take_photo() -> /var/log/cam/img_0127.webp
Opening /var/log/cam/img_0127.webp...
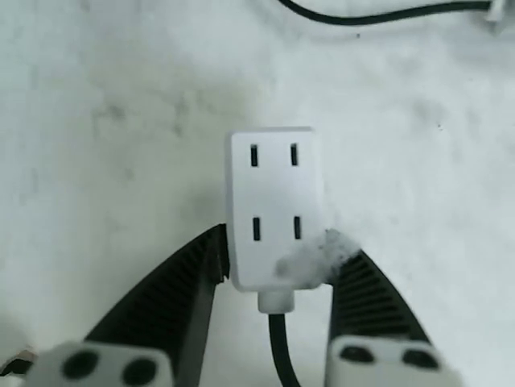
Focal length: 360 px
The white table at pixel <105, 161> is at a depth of 20 centimeters.
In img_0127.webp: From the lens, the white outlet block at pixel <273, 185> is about 12 centimeters away.
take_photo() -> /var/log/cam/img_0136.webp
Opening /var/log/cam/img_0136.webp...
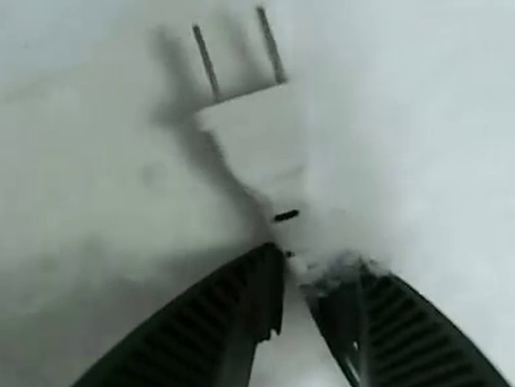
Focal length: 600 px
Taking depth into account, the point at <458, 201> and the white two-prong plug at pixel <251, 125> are 4 centimeters apart.
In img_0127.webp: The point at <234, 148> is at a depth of 12 centimeters.
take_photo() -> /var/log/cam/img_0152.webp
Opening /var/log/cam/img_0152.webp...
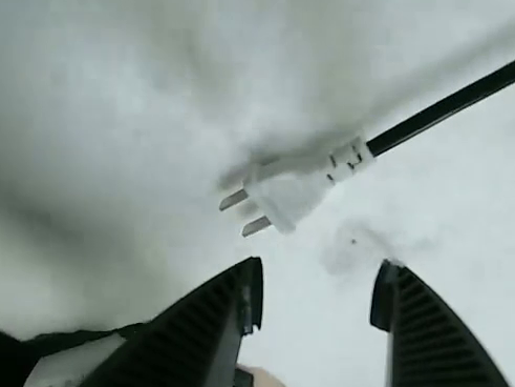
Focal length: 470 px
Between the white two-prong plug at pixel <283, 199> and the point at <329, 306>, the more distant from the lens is the point at <329, 306>.
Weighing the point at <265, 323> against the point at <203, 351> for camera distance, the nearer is the point at <203, 351>.
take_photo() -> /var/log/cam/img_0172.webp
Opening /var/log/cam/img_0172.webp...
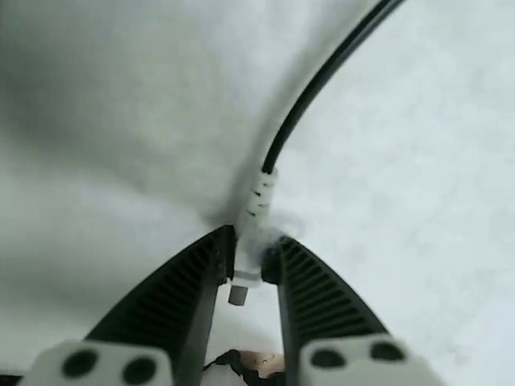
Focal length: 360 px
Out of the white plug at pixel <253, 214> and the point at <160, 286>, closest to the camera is the point at <160, 286>.
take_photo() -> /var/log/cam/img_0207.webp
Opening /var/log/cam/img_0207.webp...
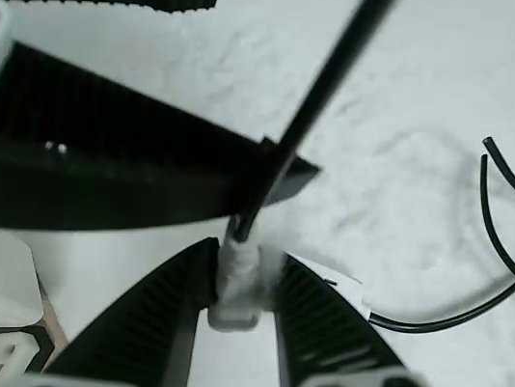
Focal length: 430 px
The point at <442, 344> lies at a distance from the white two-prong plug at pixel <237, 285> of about 16 centimeters.
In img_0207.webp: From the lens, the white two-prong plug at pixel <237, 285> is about 12 centimeters away.
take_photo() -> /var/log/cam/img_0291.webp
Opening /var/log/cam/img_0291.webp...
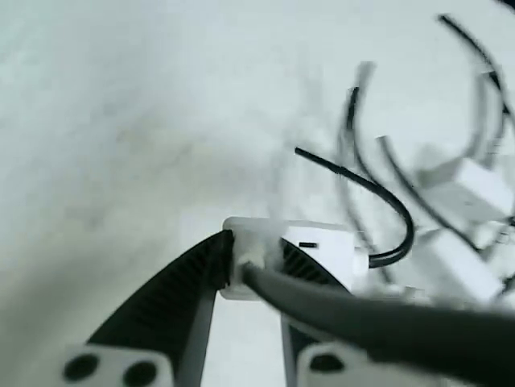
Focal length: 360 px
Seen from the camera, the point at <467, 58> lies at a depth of 29 centimeters.
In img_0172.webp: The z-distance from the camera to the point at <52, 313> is 17 centimeters.
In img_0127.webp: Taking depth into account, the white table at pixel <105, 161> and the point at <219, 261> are 11 centimeters apart.
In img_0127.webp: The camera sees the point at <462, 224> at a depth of 17 centimeters.
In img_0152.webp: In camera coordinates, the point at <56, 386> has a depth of 20 centimeters.
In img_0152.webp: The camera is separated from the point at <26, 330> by 22 centimeters.
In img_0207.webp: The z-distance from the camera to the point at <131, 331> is 9 centimeters.
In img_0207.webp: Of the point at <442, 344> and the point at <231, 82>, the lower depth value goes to the point at <442, 344>.
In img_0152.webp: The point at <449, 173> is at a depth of 15 centimeters.
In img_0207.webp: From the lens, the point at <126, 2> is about 11 centimeters away.
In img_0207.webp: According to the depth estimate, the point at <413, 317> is 24 centimeters from the camera.
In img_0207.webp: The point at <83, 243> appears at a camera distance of 24 centimeters.
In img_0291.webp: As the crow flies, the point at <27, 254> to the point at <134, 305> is 15 centimeters.
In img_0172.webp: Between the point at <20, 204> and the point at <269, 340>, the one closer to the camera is the point at <20, 204>.
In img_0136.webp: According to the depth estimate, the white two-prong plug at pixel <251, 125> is 11 centimeters from the camera.
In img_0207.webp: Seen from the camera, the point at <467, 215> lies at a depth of 26 centimeters.
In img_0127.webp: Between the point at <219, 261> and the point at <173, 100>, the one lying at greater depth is the point at <173, 100>.
